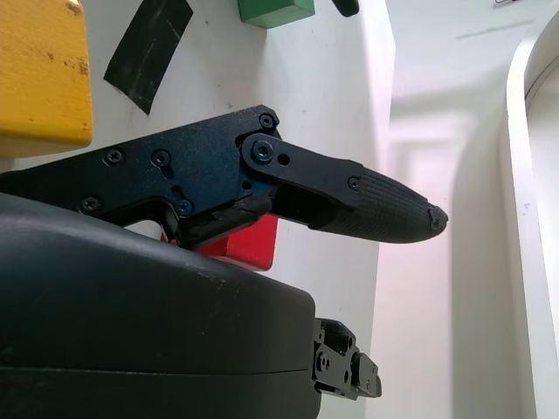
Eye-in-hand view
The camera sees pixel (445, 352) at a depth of 67.2 cm.
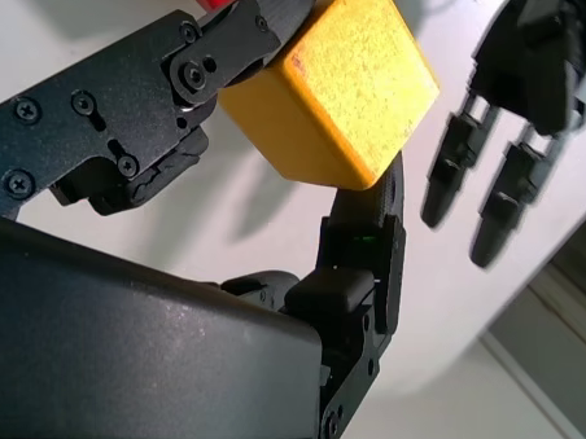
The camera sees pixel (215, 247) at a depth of 42.3 cm.
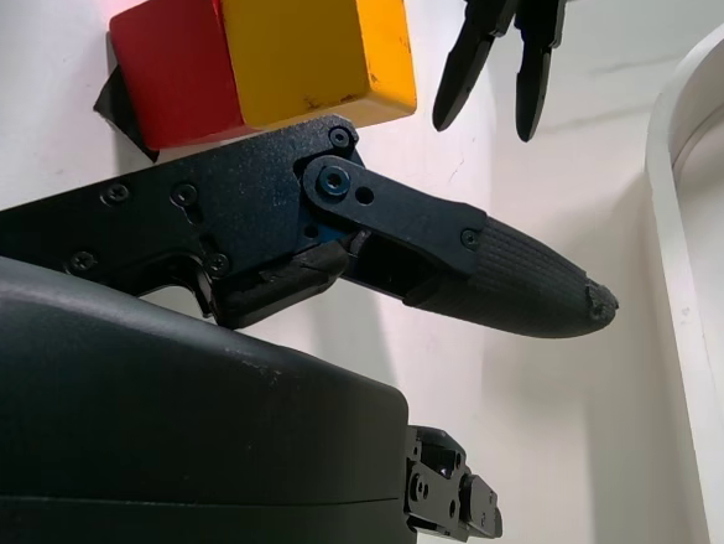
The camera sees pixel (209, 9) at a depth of 15.6 cm.
